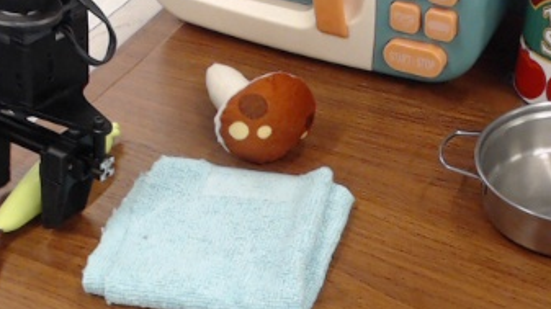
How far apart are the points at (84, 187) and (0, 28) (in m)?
0.095
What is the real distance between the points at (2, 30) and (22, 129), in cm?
5.4
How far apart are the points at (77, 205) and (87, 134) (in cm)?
4.7
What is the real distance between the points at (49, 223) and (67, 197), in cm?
2.2
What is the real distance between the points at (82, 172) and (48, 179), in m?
0.017
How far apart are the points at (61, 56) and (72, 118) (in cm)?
3.3
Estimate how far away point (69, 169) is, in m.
0.482
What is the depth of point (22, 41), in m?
0.454
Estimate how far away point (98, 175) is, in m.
0.484
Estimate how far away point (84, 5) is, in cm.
48.1
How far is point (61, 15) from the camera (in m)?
0.462
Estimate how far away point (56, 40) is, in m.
0.472
